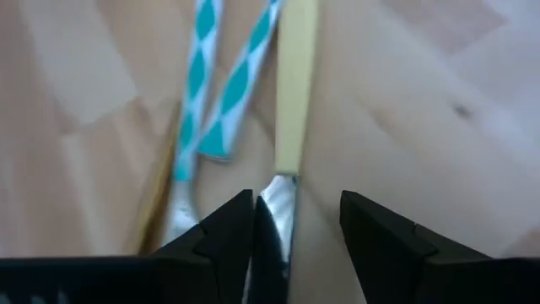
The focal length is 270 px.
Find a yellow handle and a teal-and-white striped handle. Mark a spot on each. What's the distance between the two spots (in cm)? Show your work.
Yellow handle: at (297, 43), depth ≈ 10.7 cm
Teal-and-white striped handle: at (194, 111), depth ≈ 10.0 cm
Gap across the image ≈ 4.7 cm
Depth gap = 10.7 - 10.0 = 0.7 cm
Distance = √(gap across the image² + depth gap²) = √(4.7² + 0.7²) = 4.8 cm
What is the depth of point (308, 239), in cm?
8.2
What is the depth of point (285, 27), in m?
0.11
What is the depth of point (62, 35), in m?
0.13
